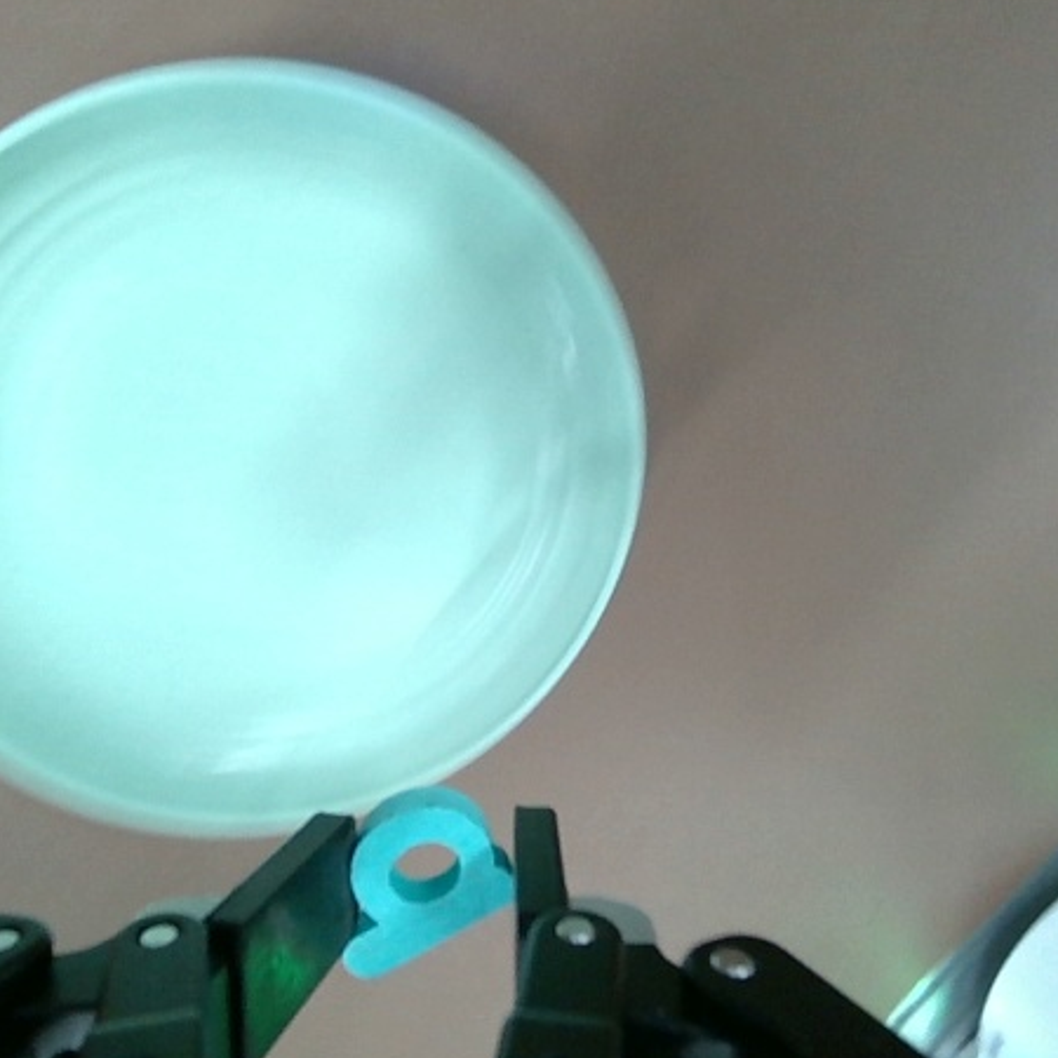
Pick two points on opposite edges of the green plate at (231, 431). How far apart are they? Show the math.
Real span: about 20.1 cm
Edge pixels: (229, 62), (229, 833)
Span in the image = 833 - 62 = 771 px
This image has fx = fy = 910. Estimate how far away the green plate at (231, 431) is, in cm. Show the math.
Depth = focal length * real span / span in the image = 910 * 20.1 / 771 = 23.7 cm
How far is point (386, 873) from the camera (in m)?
0.146
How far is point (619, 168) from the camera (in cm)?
24.8
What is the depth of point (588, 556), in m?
0.269
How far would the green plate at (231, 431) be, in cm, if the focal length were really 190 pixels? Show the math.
Depth = focal length * real span / span in the image = 190 * 20.1 / 771 = 5.0 cm
